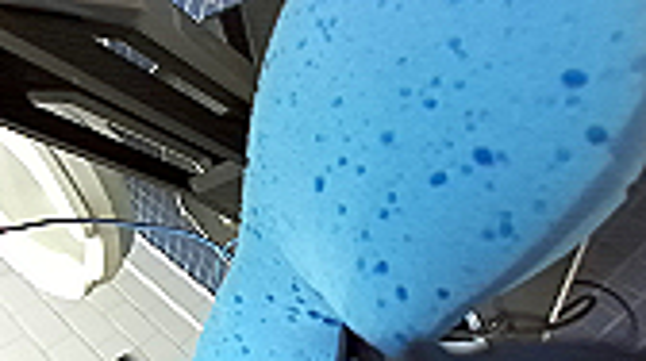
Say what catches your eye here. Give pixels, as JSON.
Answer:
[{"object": "bright blue speckled sponge", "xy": [432, 167]}]

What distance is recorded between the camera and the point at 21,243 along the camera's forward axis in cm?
68.5

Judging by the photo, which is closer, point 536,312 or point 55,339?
point 536,312

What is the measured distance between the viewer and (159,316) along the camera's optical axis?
1.095 m

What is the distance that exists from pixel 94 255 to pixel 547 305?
69.9 centimetres

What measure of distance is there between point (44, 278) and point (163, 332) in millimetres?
478

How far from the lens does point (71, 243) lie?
678 mm

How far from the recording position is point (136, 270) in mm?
1201

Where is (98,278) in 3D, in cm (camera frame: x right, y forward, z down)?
(-41.4, 64.1, 18.3)

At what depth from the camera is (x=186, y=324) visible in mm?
1100

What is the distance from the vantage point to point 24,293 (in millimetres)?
1010

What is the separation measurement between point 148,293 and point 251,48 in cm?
99.5

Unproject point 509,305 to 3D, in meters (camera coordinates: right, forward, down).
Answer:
(0.196, 0.335, 0.122)

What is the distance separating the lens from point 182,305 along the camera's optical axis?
3.771 feet

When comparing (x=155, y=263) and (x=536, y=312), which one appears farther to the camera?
(x=155, y=263)

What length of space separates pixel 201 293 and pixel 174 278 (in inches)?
4.62

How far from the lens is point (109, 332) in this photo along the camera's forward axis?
1011 mm
